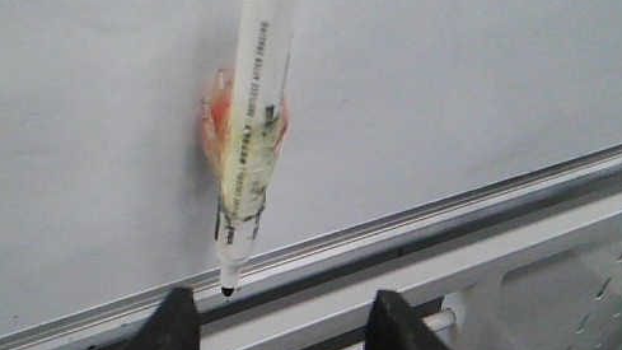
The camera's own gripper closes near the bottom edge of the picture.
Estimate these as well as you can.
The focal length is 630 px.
Question: In the gripper's own coordinates, how far up or down is the whiteboard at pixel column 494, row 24 from its approach axis?
A) down 3.5 cm
B) up 3.5 cm
Answer: B)

Question: Along the gripper's forward direction, how far do the fingertips have left to the whiteboard?
A) 14.1 cm
B) 26.2 cm
C) 90.1 cm
D) 48.6 cm
Answer: A)

Question: what's the side-to-side gap from the fingers to the whiteboard
A) left 8.1 cm
B) right 8.1 cm
Answer: B)

